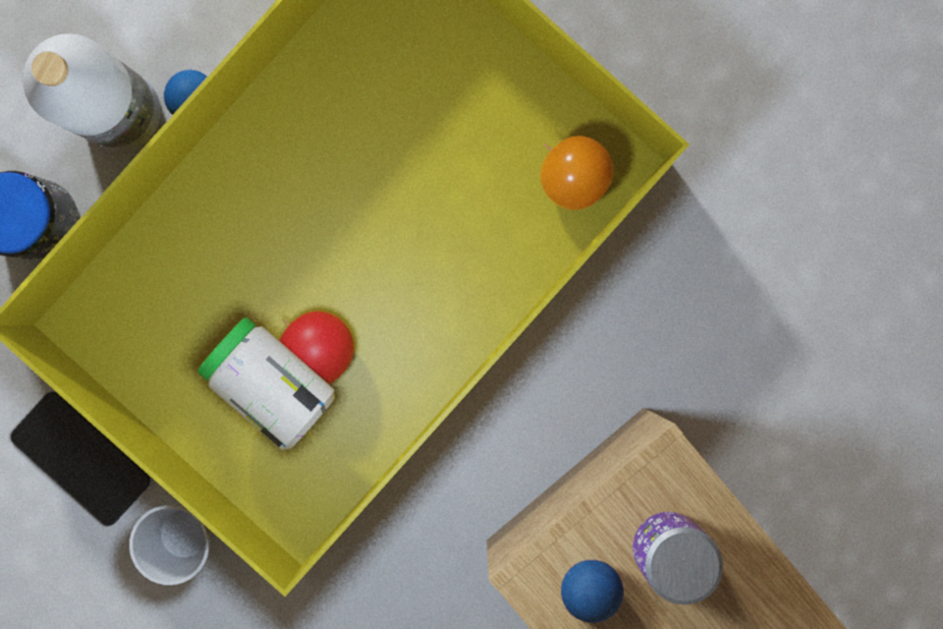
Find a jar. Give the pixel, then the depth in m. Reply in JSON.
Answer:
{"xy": [266, 383], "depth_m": 1.666}

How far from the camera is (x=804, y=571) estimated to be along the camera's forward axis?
1.813m

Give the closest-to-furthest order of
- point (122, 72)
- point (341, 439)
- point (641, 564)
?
point (641, 564), point (122, 72), point (341, 439)

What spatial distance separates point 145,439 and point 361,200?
13.60 inches

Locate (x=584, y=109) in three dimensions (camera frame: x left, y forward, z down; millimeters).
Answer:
(-124, 1811, -223)

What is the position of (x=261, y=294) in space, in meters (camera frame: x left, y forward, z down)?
(0.228, 1.811, -0.022)

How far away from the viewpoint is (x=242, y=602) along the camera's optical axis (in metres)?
1.813

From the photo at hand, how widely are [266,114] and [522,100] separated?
10.97 inches

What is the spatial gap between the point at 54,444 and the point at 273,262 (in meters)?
0.309

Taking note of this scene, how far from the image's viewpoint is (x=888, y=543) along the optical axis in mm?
1813

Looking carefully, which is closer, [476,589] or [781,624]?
[781,624]

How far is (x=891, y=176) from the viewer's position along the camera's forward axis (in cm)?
181.4

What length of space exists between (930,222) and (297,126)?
0.699 metres

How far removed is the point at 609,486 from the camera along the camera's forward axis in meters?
1.532

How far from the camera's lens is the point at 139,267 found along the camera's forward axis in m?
1.811

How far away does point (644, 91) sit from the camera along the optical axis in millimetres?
1814

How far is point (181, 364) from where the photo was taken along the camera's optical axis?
1811mm

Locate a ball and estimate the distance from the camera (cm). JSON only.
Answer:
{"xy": [591, 591], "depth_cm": 147.6}

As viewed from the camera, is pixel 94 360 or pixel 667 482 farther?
pixel 94 360
